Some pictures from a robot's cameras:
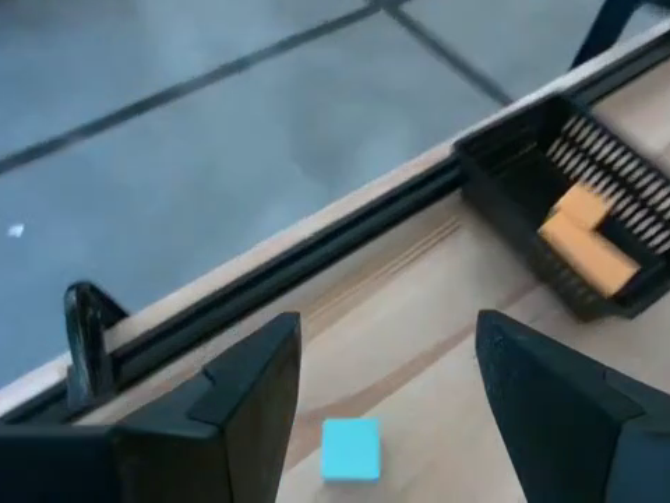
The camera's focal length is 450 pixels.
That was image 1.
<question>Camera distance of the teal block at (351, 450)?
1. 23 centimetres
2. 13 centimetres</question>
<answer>1</answer>
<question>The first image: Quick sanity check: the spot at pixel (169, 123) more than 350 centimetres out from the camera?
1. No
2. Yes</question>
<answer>1</answer>
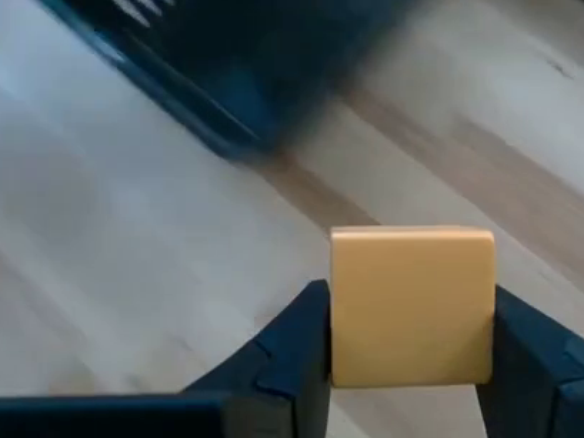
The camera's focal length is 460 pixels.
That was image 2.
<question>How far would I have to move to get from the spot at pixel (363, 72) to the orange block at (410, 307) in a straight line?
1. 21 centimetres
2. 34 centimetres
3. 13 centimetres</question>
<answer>3</answer>
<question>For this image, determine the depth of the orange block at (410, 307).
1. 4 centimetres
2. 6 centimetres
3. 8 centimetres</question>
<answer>3</answer>
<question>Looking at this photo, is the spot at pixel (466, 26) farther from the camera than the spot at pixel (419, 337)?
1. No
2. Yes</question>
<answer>2</answer>
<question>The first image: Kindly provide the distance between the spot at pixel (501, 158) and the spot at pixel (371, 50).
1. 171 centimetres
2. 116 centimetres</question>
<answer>1</answer>
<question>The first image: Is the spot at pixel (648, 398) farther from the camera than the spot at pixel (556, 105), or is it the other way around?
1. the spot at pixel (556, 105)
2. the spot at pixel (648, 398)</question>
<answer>1</answer>
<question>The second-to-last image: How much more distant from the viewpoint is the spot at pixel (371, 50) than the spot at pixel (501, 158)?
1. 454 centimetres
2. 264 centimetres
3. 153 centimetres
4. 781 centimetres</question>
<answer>3</answer>
